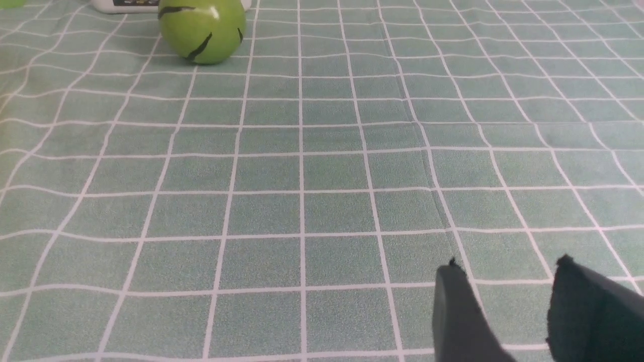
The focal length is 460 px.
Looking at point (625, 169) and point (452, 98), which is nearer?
point (625, 169)

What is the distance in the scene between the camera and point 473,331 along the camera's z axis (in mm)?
84

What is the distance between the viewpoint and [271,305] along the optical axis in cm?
24.3

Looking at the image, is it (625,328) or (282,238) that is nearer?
(625,328)

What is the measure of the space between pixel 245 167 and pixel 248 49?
0.188 metres

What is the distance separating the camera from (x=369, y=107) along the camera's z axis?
15.37 inches

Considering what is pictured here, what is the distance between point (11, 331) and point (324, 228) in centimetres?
17.1

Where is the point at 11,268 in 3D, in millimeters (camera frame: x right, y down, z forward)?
(-178, 44, 255)

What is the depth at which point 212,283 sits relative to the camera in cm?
25.2

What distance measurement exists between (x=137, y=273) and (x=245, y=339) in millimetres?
76

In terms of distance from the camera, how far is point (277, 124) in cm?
36.6

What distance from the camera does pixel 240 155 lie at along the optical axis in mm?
335

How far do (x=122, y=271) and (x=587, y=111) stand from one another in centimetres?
37.7

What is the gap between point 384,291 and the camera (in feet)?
0.827

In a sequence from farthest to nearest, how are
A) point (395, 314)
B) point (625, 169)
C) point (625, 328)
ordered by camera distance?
point (625, 169)
point (395, 314)
point (625, 328)

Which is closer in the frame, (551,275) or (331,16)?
(551,275)

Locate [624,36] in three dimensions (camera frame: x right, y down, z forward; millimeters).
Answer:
(320, -167, 499)

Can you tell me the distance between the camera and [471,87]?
0.417m

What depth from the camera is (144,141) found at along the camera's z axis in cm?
34.3

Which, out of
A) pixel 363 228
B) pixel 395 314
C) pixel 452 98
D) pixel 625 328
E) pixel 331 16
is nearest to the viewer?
pixel 625 328

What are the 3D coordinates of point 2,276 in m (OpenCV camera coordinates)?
(-0.180, 0.048, 0.250)

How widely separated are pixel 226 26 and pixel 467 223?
0.874 ft

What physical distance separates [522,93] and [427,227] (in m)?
0.198
